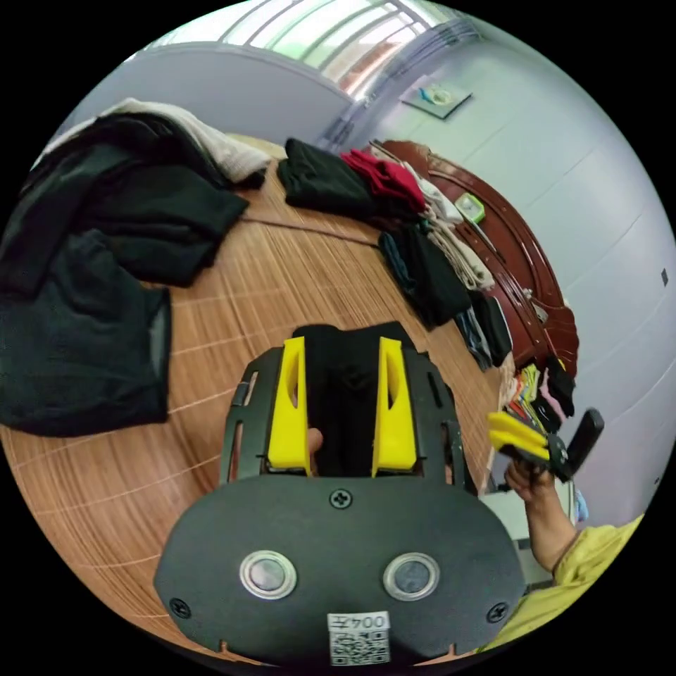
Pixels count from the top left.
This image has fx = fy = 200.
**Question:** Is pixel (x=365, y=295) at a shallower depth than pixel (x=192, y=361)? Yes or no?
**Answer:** no

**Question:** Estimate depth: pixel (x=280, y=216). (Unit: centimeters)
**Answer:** 43.0 cm

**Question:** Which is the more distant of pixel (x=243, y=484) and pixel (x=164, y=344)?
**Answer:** pixel (x=164, y=344)

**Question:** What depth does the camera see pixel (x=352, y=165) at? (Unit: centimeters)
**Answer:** 66.8 cm

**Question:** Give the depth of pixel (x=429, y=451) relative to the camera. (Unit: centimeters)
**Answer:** 6.3 cm

